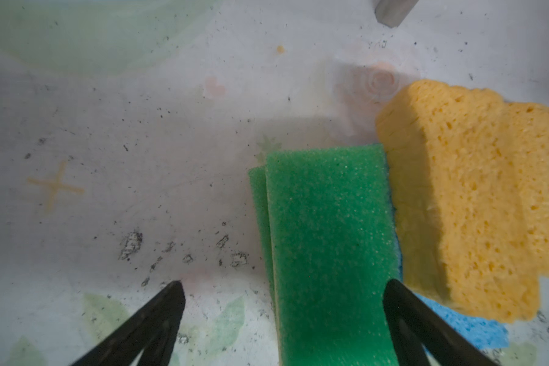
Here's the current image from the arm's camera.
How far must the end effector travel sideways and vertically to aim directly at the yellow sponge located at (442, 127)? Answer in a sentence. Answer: The offset is 0.081m to the right and 0.062m up.
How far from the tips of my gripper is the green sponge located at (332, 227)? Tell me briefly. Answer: About 0.038m straight-line.
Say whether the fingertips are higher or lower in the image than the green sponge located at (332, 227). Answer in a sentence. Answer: The fingertips are lower in the image.
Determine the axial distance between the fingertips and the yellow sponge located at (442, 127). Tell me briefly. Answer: Approximately 0.041m.
